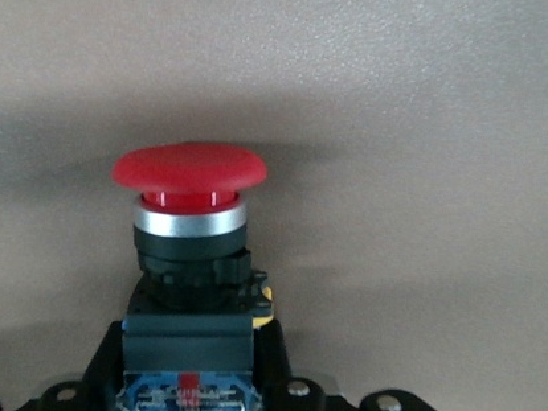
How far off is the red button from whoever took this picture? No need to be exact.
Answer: 5 inches.
